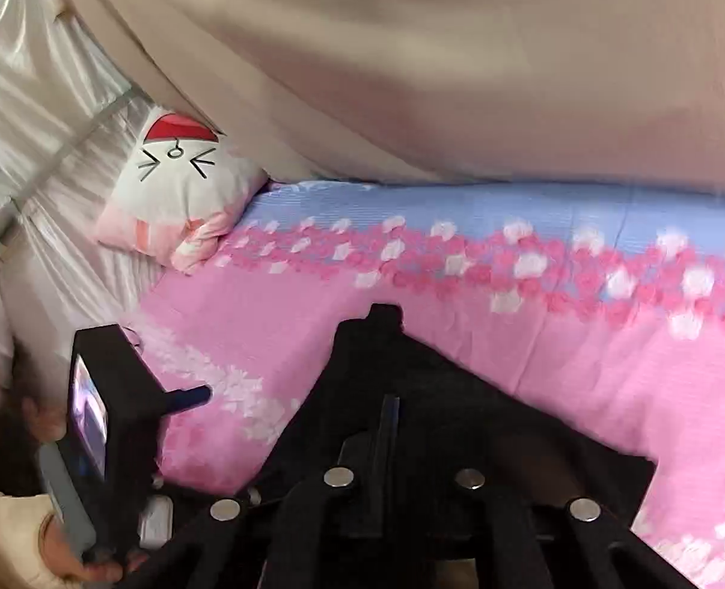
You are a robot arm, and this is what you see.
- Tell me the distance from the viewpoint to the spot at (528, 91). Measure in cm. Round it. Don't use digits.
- twenty-six centimetres
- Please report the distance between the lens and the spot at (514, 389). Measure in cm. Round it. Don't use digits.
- thirty centimetres
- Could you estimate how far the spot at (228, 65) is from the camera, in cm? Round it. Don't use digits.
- forty-eight centimetres
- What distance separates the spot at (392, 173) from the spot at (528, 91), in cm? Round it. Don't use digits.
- thirty centimetres
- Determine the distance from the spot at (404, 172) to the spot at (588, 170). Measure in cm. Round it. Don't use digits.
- twenty-eight centimetres
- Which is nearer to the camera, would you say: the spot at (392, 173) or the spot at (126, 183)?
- the spot at (392, 173)
